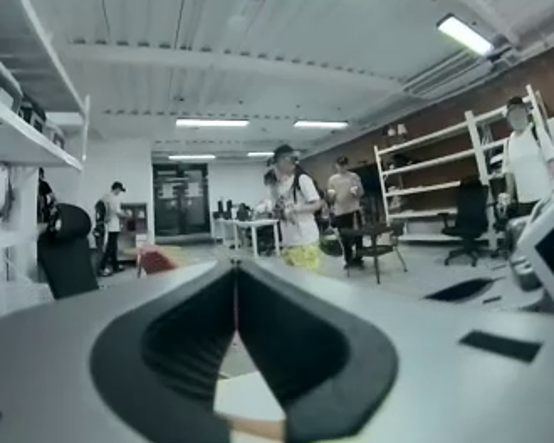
is pixel (444,171) behind pixel (59,27) depth-wise Answer: Yes
What depth does the camera see pixel (12,212) at? Answer in m. Answer: 1.23 meters
distance camera pixel (413,54)
Answer in m. Answer: 2.85 meters
How far is pixel (232,235) away from pixel (413,54)? Answer in m. Answer: 4.66 meters
